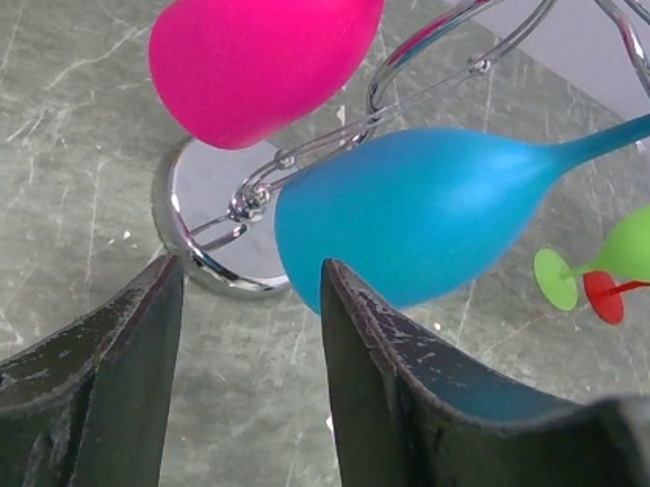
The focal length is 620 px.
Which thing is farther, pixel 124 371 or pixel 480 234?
pixel 480 234

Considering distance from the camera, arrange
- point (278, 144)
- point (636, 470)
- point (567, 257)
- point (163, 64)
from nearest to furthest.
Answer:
1. point (636, 470)
2. point (163, 64)
3. point (278, 144)
4. point (567, 257)

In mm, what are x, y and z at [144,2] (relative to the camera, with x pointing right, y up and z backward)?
(-160, 215, -518)

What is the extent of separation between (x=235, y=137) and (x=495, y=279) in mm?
458

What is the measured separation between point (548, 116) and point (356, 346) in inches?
34.13

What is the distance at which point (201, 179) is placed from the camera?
465 mm

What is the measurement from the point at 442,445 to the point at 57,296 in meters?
0.37

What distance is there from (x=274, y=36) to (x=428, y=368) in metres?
0.18

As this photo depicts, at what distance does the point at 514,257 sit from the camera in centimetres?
71.3

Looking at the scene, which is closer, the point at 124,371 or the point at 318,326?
the point at 124,371

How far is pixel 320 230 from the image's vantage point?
266 millimetres

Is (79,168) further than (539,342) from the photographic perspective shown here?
No

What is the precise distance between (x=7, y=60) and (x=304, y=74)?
291mm

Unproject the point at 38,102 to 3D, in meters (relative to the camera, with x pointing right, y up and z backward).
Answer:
(-0.210, 0.103, -0.423)

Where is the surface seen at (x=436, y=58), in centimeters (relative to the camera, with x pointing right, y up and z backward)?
(13.9, 23.3, -77.4)

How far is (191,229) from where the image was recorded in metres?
0.45

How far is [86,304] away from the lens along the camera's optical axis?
397 millimetres

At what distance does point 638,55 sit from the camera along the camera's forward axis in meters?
0.19

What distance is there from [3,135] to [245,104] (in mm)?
232

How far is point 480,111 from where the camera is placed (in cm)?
78.6

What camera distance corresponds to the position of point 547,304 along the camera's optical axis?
71.8cm

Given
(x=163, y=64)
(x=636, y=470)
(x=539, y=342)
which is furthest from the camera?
(x=539, y=342)

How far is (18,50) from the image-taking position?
1.396 feet
